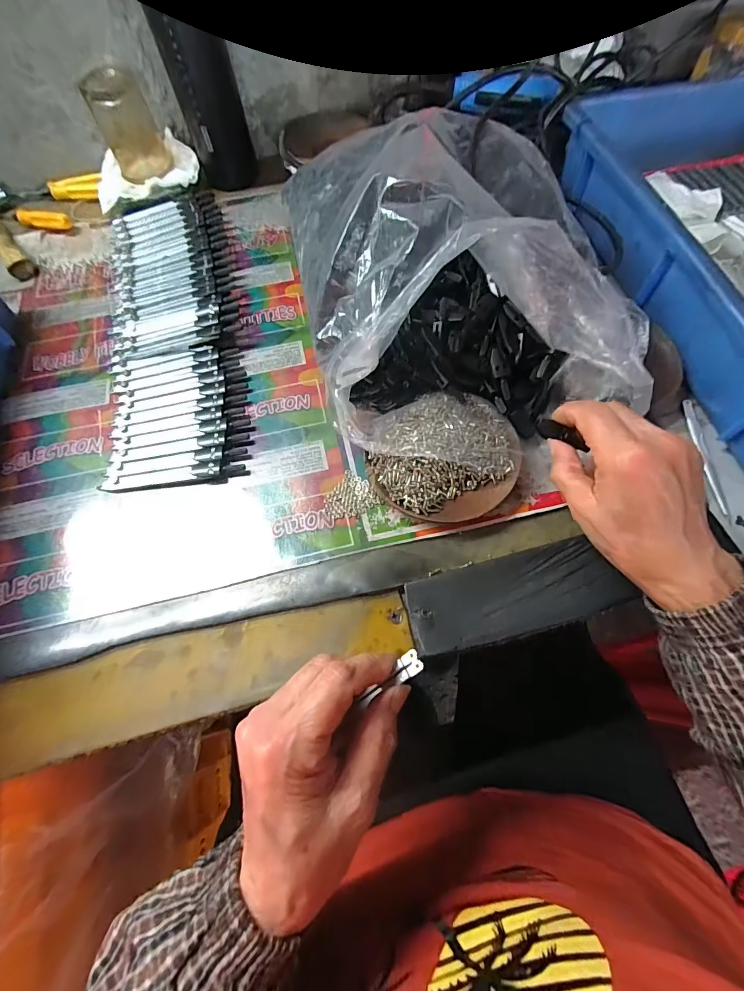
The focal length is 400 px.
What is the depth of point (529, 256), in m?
0.244
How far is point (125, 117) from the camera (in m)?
0.402
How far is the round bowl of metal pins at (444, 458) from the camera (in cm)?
30.3
